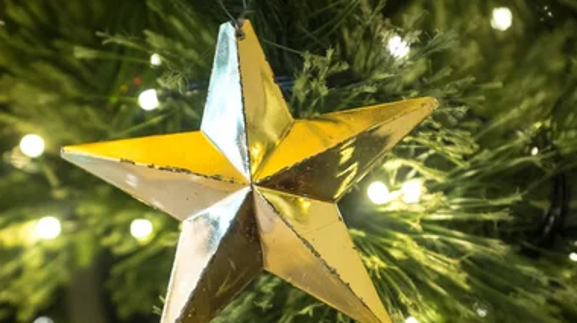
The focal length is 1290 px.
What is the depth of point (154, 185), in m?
0.439
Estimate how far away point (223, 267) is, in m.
0.436
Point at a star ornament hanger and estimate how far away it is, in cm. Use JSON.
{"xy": [257, 193], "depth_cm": 43.3}
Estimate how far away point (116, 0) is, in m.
0.560
